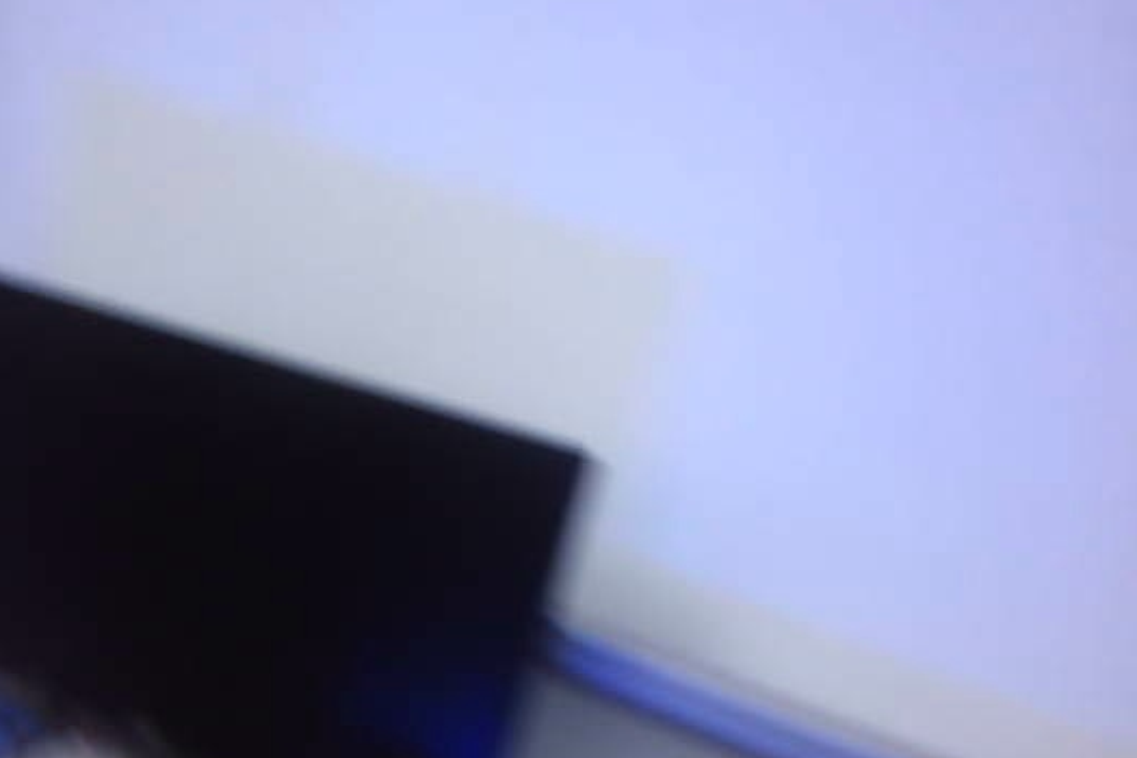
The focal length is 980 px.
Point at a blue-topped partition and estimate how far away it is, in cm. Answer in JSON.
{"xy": [813, 746], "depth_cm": 66.8}
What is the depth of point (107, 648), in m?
0.751
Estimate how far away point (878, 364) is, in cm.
65.3
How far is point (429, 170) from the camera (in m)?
0.749
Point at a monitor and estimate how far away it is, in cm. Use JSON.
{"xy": [239, 551], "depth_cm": 70.4}
